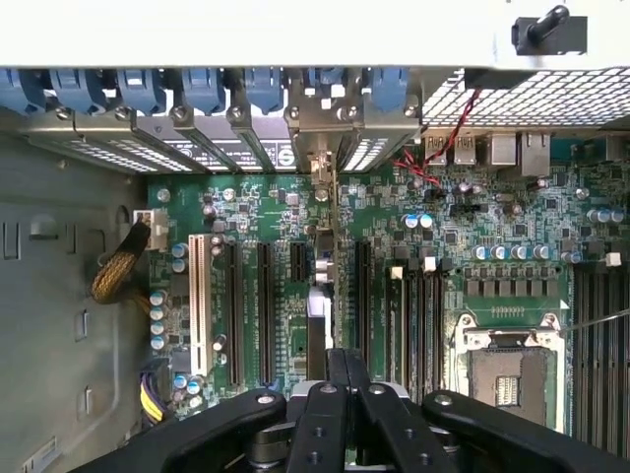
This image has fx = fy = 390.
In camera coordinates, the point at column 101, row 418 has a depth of 20.3 centimeters.
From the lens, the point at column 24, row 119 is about 13.5 centimeters away.
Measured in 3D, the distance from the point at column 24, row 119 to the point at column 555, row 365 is 31.2 centimeters.
